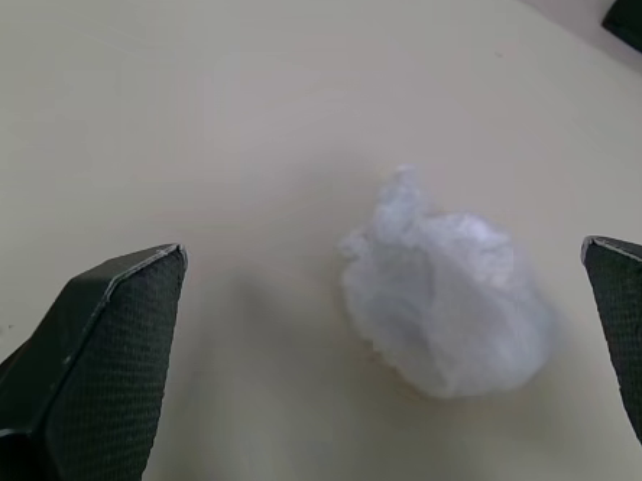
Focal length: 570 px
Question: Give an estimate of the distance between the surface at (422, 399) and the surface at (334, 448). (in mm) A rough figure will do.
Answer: roughly 25 mm

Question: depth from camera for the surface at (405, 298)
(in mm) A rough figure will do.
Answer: roughly 130 mm

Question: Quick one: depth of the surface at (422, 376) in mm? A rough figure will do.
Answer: roughly 126 mm

